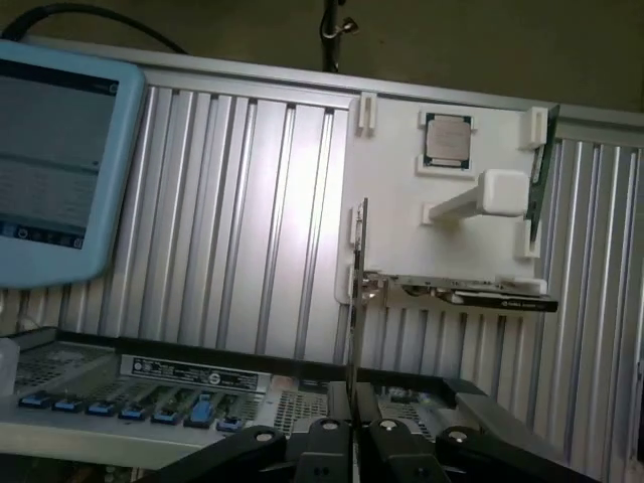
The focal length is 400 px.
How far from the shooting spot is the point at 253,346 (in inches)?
15.42

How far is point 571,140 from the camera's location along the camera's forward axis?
0.41 meters

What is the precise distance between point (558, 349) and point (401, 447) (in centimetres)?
37.8

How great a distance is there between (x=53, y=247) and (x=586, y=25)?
1.67 m

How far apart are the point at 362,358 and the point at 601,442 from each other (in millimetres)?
255

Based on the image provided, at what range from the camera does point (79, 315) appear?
0.39 m

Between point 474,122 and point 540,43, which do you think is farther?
point 540,43

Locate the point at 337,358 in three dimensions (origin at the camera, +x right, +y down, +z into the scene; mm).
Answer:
(16, 112, 395)

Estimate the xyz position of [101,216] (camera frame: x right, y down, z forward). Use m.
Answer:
(-0.204, -0.027, 0.364)

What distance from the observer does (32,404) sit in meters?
0.24

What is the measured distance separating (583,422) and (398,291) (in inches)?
9.03

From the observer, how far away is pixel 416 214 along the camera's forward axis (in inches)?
15.43

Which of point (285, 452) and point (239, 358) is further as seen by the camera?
point (239, 358)

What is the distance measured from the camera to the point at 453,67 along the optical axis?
1296mm

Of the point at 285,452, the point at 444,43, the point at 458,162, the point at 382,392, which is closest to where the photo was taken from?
the point at 285,452

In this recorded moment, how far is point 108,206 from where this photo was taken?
14.38 inches

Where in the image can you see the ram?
(354, 302)

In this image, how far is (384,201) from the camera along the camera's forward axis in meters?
0.39
